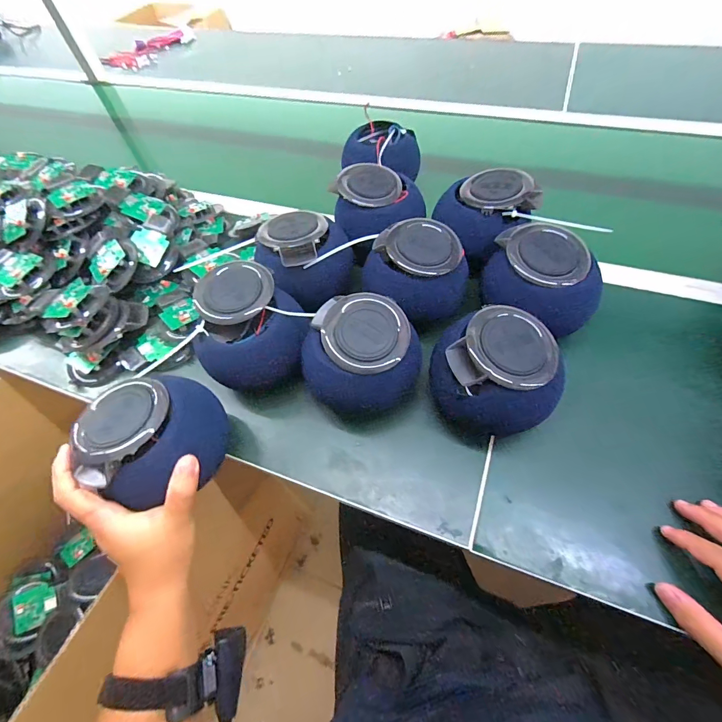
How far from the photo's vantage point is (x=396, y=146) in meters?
0.617

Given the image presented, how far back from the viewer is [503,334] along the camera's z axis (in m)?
0.364

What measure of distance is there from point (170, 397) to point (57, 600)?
0.566 meters

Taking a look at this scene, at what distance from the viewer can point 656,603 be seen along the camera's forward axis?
1.068 ft

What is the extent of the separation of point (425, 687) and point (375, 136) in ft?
2.468

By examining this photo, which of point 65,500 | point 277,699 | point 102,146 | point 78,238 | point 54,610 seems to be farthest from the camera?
point 102,146

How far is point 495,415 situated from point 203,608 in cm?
58.2

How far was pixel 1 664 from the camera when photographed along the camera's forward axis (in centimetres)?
60.1

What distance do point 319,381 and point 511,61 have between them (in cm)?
116.0

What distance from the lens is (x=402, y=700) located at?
0.381 m

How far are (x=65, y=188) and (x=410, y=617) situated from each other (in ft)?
2.569

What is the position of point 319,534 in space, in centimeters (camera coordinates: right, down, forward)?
(-11.8, 49.9, 106.1)

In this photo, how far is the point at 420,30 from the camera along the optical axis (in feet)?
6.485

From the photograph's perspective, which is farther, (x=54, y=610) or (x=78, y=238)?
(x=54, y=610)

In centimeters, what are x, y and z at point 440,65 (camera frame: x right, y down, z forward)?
(25.1, -92.9, 115.3)

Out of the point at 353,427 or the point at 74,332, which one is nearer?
the point at 353,427

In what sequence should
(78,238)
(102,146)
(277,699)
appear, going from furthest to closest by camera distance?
1. (102,146)
2. (277,699)
3. (78,238)

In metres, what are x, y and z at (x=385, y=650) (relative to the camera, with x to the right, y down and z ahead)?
(0.028, 0.332, 0.424)

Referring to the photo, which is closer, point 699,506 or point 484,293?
point 699,506

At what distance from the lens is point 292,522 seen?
106.4cm

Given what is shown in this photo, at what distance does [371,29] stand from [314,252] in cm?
251.9

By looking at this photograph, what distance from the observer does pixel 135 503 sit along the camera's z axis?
344mm

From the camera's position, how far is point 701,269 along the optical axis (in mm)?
887
